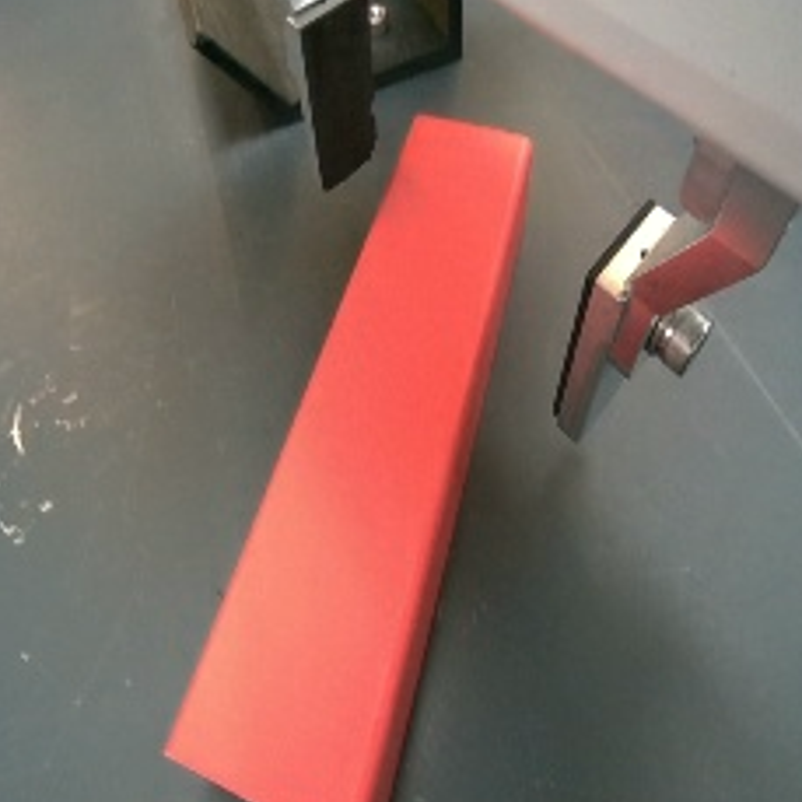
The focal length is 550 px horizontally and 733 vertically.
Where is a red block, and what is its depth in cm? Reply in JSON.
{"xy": [299, 702], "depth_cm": 10.4}
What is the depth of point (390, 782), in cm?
11.1
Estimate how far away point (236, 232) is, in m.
0.20
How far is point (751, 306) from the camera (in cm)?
17.1
